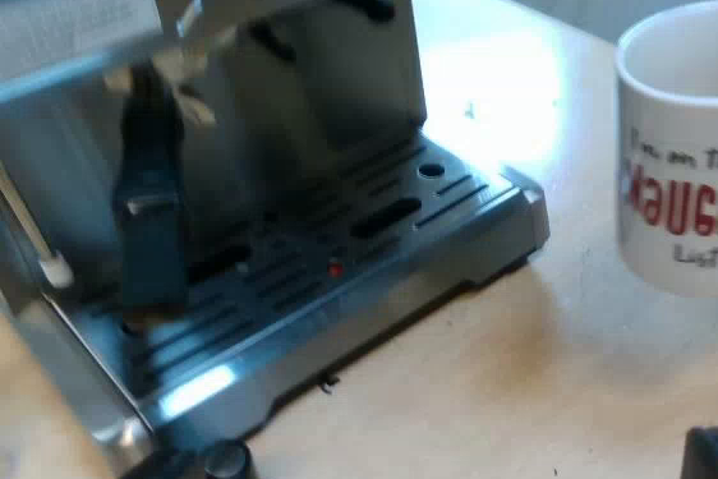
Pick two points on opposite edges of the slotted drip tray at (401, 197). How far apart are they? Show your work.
Actual span ≈ 26.9 cm
Edges: (96, 357), (475, 171)
Span in pixels = √((475 − 96)² + (357 − 171)²) = 422 px
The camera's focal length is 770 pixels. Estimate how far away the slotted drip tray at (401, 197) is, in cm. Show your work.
Depth = focal length × actual span ÷ span in pixels = 770 × 26.9 ÷ 422 = 49.1 cm
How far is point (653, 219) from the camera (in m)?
0.32
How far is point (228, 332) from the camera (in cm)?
42.7
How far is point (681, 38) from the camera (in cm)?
31.9
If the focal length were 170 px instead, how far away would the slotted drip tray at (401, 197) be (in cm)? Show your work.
Depth = focal length × actual span ÷ span in pixels = 170 × 26.9 ÷ 422 = 10.8 cm
